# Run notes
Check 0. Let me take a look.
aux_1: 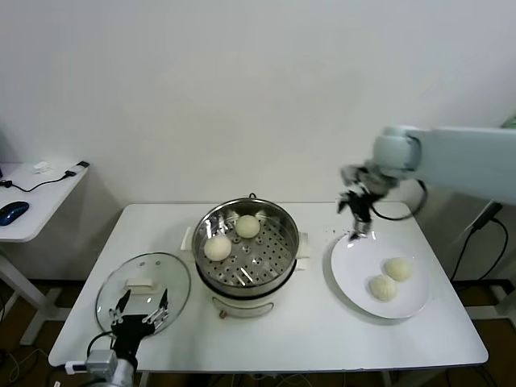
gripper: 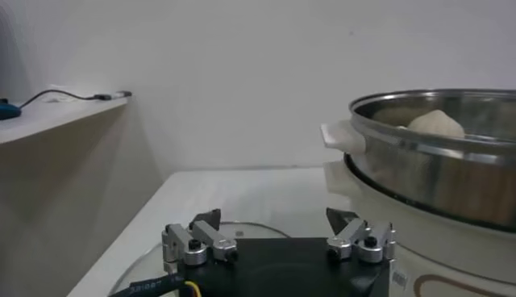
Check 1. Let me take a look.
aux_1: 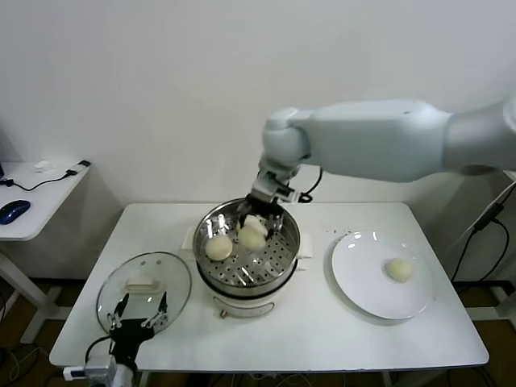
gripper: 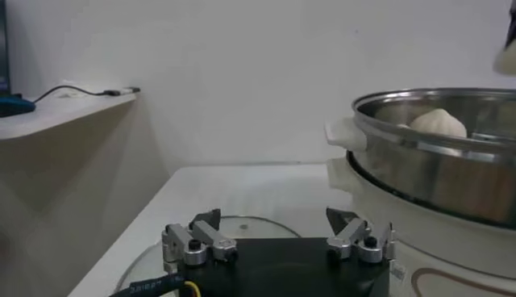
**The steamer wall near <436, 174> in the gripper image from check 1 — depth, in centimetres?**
Around 23.8 cm.

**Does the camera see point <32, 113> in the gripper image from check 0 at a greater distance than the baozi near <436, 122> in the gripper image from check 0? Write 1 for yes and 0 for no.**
1

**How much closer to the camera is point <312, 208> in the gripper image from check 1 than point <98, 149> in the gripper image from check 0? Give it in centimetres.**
21.7 cm.

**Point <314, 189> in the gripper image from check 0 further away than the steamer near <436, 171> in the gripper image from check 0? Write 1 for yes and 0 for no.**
1

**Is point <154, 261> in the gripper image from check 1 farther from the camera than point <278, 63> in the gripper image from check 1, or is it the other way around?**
Point <278, 63> in the gripper image from check 1.

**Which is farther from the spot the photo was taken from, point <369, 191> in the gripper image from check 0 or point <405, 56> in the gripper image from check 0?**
Point <405, 56> in the gripper image from check 0.

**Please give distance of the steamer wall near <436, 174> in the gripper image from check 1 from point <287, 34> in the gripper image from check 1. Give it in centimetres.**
Around 48.1 cm.

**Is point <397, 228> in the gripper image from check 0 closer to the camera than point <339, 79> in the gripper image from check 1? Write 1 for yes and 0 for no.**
1

